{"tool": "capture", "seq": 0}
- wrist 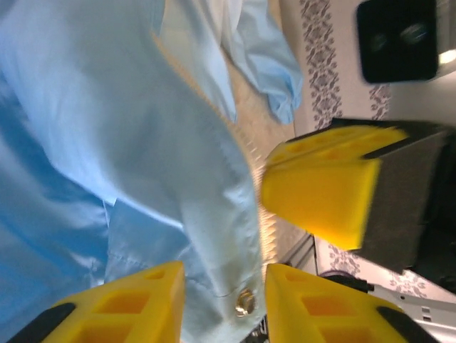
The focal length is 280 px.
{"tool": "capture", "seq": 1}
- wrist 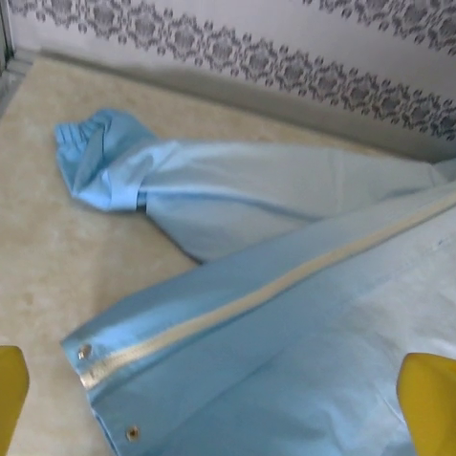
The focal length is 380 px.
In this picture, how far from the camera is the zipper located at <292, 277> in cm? 40.9 centimeters.
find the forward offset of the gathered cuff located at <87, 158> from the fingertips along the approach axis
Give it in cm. 36.2 centimeters.
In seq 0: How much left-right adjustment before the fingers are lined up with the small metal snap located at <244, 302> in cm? 0.7 centimeters to the right.
